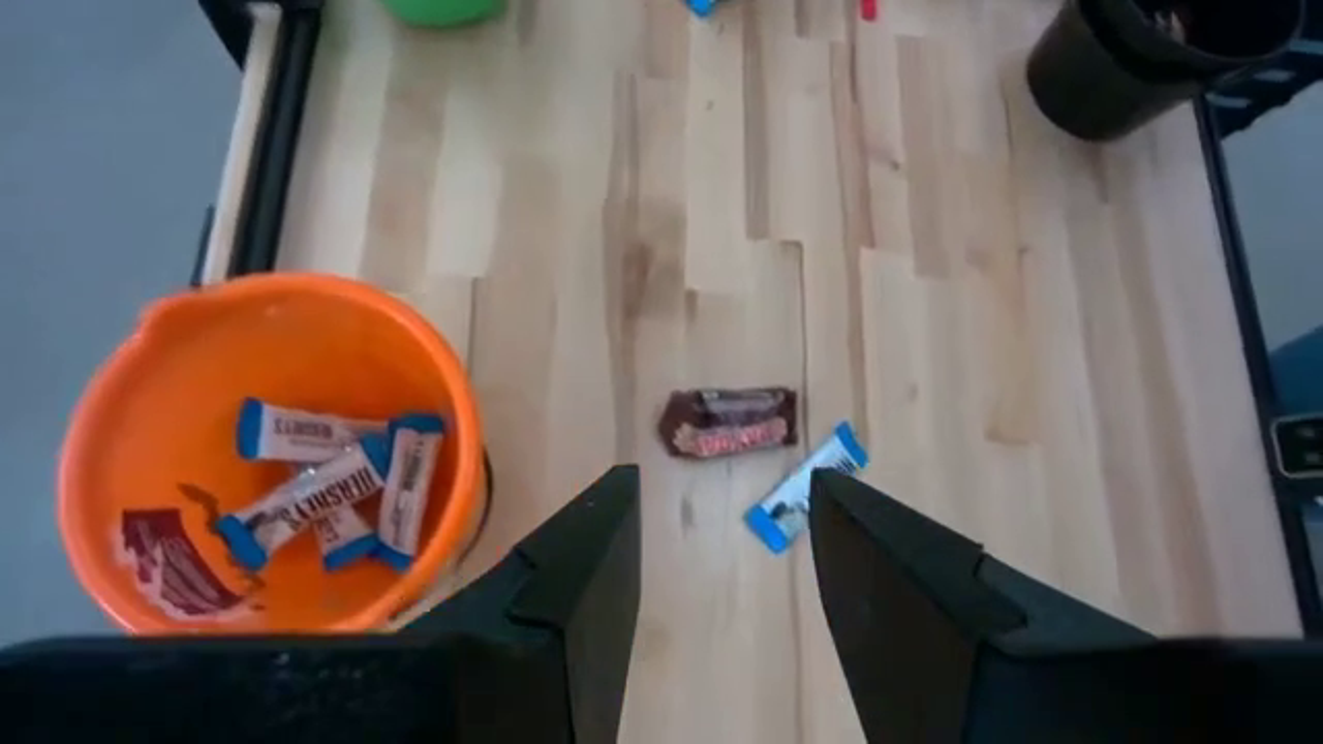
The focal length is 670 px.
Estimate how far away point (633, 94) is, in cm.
50.5
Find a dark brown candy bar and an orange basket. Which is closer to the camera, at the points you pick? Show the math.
Dark brown candy bar: at (718, 422), depth ~ 43.3 cm
Orange basket: at (296, 339), depth ~ 33.9 cm
Depths: 33.9 < 43.3
Closer to the camera: orange basket
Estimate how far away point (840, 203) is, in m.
0.507
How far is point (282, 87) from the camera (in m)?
0.453
